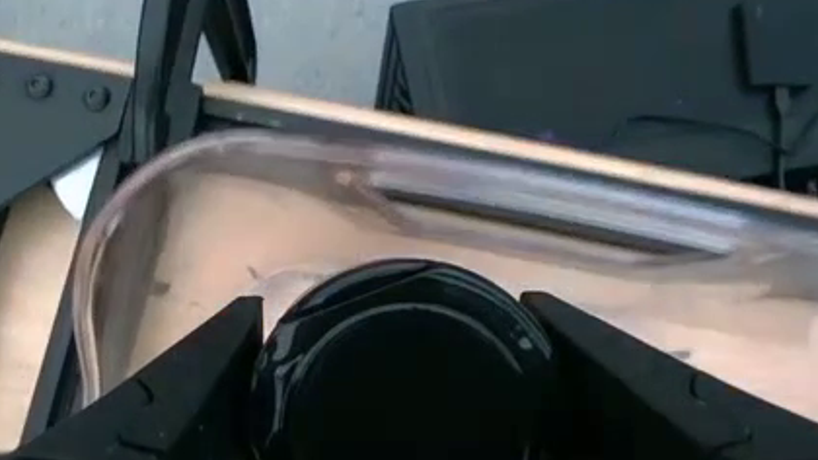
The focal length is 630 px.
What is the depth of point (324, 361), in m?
0.08
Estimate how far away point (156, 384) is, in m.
0.07
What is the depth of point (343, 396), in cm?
7.9
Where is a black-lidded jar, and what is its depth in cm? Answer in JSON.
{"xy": [406, 404], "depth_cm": 7.8}
